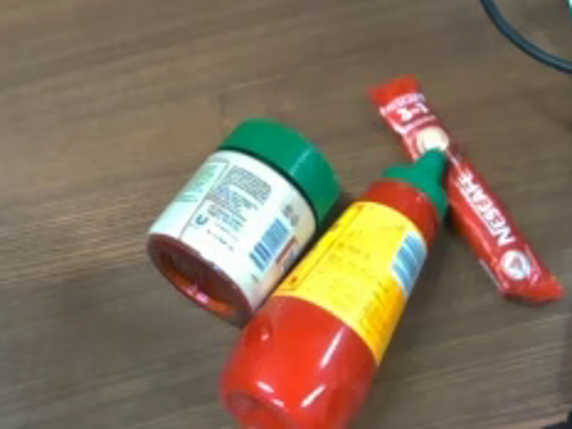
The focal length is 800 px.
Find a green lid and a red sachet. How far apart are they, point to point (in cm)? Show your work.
Green lid: pixel (260, 139), depth ~ 39.6 cm
Red sachet: pixel (484, 225), depth ~ 41.9 cm
Gap in the image plane ~ 12.8 cm
Depth gap = 41.9 - 39.6 = 2.3 cm
Straight-line distance = sqrt(gap in the image plane**2 + depth gap**2) = sqrt(12.8**2 + 2.3**2) = 13.0 cm
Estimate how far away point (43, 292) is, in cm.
43.1
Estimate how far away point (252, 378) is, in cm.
34.1
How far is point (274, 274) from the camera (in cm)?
37.7
